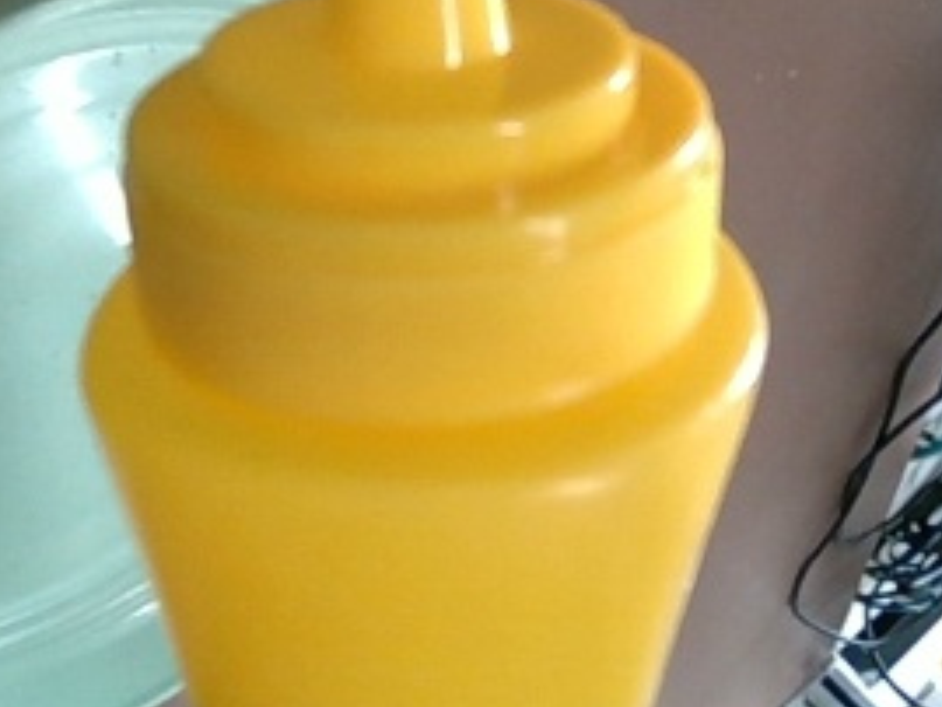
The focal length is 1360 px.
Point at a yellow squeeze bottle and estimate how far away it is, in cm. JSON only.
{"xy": [428, 337], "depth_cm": 7.2}
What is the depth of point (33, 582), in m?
0.29
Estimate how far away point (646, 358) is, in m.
0.08
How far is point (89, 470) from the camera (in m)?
0.28
